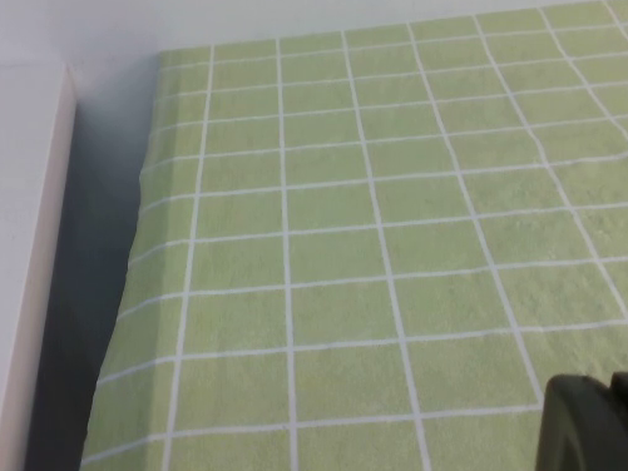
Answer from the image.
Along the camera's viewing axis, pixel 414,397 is 32 centimeters out.
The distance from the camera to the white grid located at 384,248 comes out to 40 centimeters.
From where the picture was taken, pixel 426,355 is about 34 centimeters away.
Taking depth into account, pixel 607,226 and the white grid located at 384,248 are 12 centimeters apart.
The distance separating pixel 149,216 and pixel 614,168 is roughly 27 centimeters.
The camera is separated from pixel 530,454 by 30 centimeters.
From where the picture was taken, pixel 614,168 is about 44 centimeters away.
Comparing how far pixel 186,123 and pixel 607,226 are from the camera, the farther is pixel 186,123.
